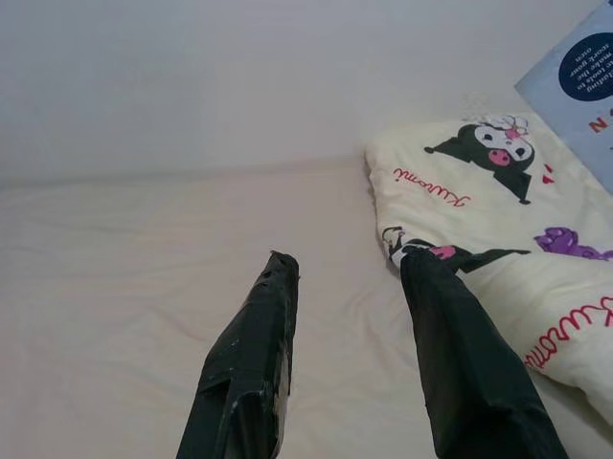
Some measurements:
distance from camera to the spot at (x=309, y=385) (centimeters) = 49.8
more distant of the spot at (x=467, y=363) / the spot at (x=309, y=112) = spot at (x=309, y=112)
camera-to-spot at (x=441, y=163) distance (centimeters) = 76.1
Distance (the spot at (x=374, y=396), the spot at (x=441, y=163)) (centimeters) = 46.8
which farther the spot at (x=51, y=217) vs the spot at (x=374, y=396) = spot at (x=51, y=217)
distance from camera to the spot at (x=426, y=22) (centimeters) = 79.1
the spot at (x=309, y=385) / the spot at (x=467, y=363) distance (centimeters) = 46.9
